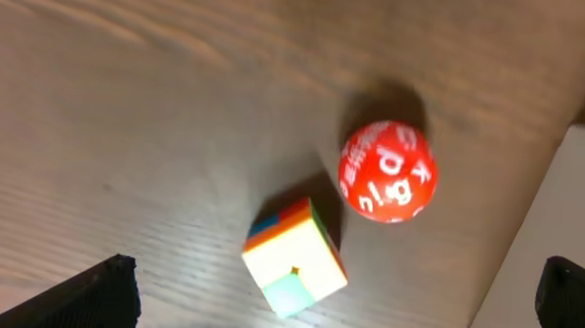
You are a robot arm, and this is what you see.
If the robot picked up the multicolour cube at pixel (294, 257), it would carry it to the red numbered ball at pixel (387, 169) by moving it to the right in the frame.
Looking at the image, the red numbered ball at pixel (387, 169) is positioned relative to the multicolour cube at pixel (294, 257) in this vertical direction: up.
